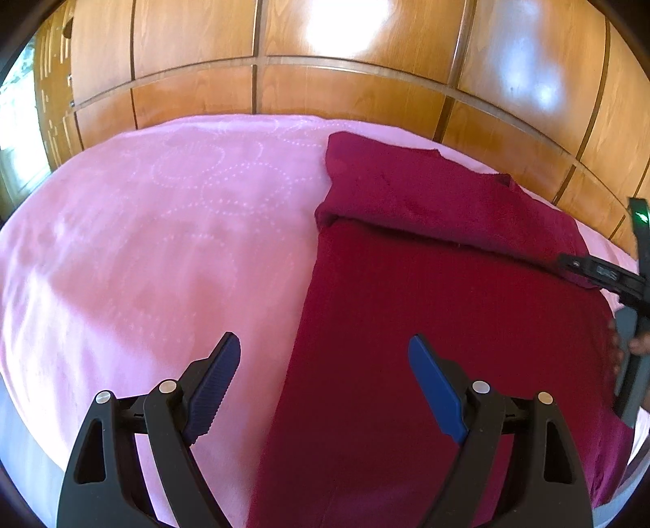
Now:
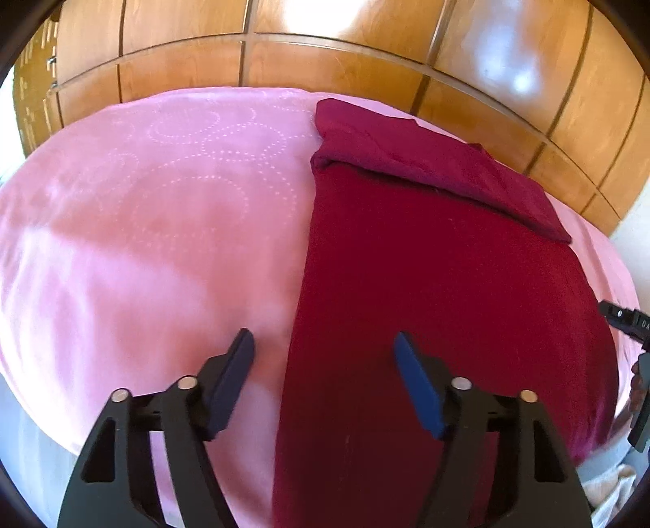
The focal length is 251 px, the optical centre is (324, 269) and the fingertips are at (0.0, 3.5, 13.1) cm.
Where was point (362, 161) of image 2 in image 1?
[372, 216]
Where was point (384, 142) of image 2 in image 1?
[399, 187]
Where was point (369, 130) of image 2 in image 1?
[383, 172]
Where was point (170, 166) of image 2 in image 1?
[165, 218]
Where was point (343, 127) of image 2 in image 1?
[354, 170]
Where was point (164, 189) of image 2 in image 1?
[156, 249]
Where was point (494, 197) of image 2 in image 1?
[522, 247]
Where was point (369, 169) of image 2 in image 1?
[380, 225]
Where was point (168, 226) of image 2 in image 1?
[153, 303]
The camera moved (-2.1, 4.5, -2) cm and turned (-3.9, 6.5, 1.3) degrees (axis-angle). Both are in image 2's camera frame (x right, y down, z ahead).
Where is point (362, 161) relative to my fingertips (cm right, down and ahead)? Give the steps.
Same point in image 1: (372, 216)
Lens distortion: too large to triangulate
Depth by eye ≈ 22.6 cm
Right of the camera ≈ 3.7 cm
Down from the camera ≈ -10.6 cm
From the fingertips = (right, down, depth) - fingertips = (3.7, -10.6, 22.6) - (0.0, 3.5, 13.1) = (3.7, -14.1, 9.5) cm
Is that point where the fingertips would close? no
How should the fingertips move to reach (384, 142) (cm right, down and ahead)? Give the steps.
Same point in image 1: (399, 187)
Lens distortion: too large to triangulate
Depth by eye ≈ 26.0 cm
Right of the camera ≈ 7.0 cm
Down from the camera ≈ -14.9 cm
From the fingertips = (right, down, depth) - fingertips = (7.0, -14.9, 26.0) - (0.0, 3.5, 13.1) = (7.0, -18.4, 12.9) cm
Is that point where the fingertips would close? no
